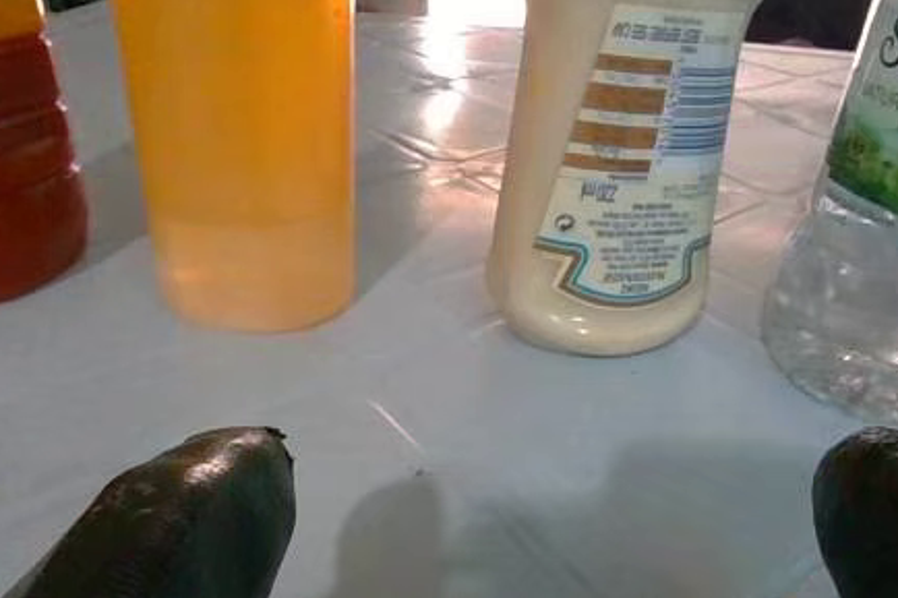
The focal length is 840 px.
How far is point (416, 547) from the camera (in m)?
0.160
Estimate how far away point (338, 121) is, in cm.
19.8
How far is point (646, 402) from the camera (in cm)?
20.6
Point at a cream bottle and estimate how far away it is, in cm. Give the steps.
Location: (634, 137)
Endpoints: (510, 126), (722, 147)
Size in the image = √((722 - 510)² + (147 - 126)²) = 213 px
Physical size ≈ 5.0 cm
Distance from the camera = focal length · physical size / size in the image = 840 · 5.0 / 213 = 19.7 cm
